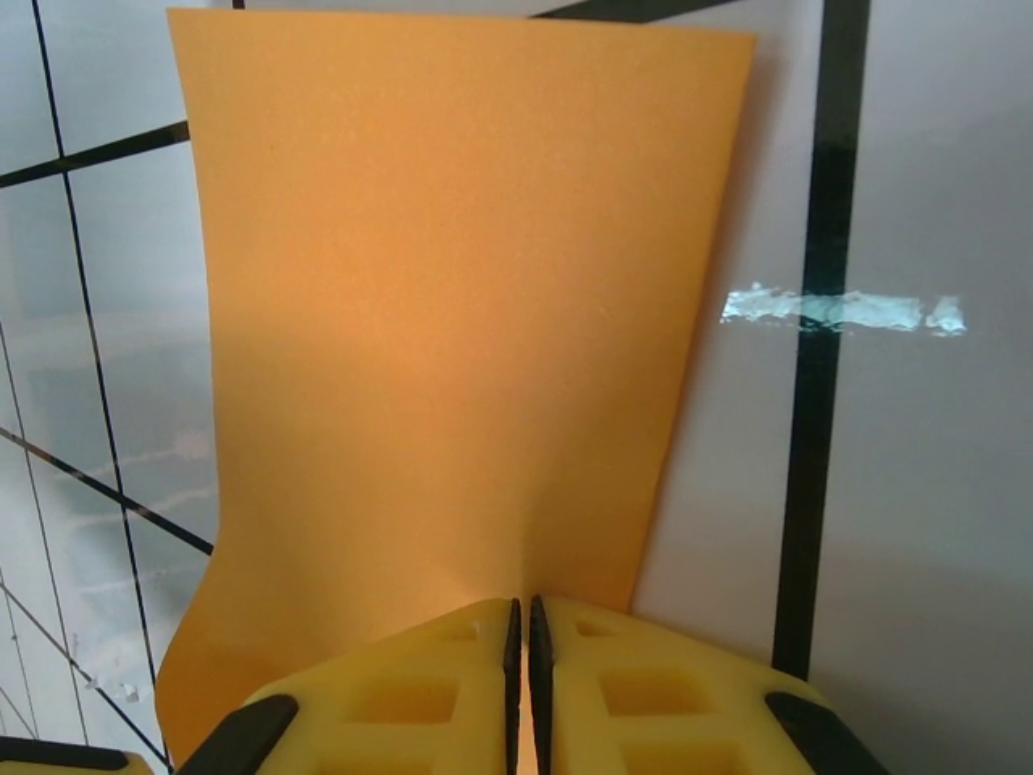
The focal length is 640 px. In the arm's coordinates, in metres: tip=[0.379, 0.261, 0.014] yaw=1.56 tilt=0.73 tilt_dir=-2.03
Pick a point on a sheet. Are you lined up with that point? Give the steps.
Sheet: pixel (452, 323)
Going straight down, the gripper lands at: (537, 624)
Offset right in the picture ≈ -0.012 m
Offset up in the picture ≈ 0.044 m
Picture right, in the arm's axes = (cos(yaw), sin(yaw)) = (cos(1.56), sin(1.56)) = (0.011, 1.000)
Picture up, in the arm's axes = (-sin(yaw), cos(yaw)) = (-1.000, 0.011)
Move = offset right × picture right + offset up × picture up = -0.012 × (0.011, 1.000) + 0.044 × (-1.000, 0.011) = (-0.044, -0.012) m
New position = tip + move = (0.379, 0.261) + (-0.044, -0.012) = (0.335, 0.249) m
Distance to move = √((-0.044)² + (-0.012)²) = 0.046 m
Lined up (within 0.02 m)? 0.046 ≥ 0.02, so no
